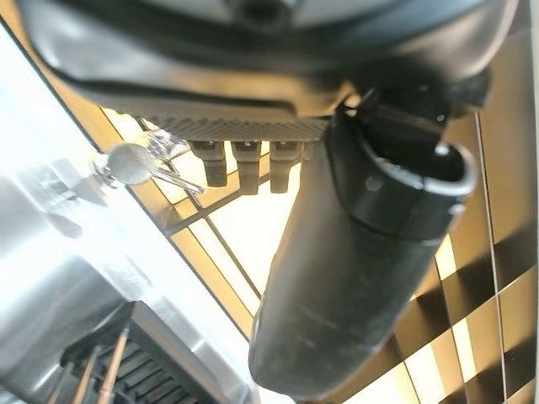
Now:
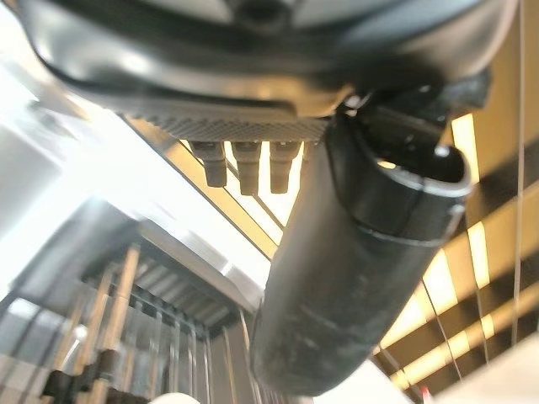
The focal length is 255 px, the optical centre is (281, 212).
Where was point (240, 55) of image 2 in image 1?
on the gripper
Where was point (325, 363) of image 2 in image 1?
on the gripper
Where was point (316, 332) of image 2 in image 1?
on the gripper
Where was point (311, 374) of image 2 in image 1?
on the gripper
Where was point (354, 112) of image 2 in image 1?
on the gripper
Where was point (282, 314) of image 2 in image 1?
on the gripper
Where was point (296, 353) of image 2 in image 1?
on the gripper
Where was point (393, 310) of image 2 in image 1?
on the gripper
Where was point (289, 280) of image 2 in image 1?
on the gripper
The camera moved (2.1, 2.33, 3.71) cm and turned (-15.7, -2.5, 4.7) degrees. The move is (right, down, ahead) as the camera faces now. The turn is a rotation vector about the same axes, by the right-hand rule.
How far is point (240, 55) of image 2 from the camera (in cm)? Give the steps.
Match in image 1: it moves with the camera, so can't triangulate
Depth ≈ 4.4 cm
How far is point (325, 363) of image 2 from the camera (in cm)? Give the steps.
Match in image 1: it moves with the camera, so can't triangulate
Depth ≈ 7.5 cm
